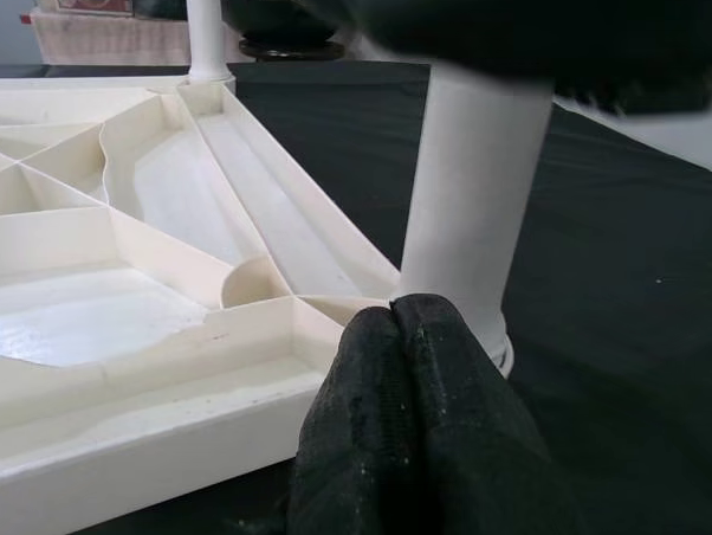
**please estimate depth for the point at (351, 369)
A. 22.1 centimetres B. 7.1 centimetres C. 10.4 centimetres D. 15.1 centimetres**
B

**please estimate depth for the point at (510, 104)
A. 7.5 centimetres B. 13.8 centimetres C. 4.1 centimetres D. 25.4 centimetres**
B

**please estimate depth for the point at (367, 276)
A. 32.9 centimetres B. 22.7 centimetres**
B

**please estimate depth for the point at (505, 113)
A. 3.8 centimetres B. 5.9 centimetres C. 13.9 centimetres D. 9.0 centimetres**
C

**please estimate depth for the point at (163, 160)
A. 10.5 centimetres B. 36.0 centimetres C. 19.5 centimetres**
B

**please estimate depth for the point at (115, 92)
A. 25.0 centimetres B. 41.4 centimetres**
B

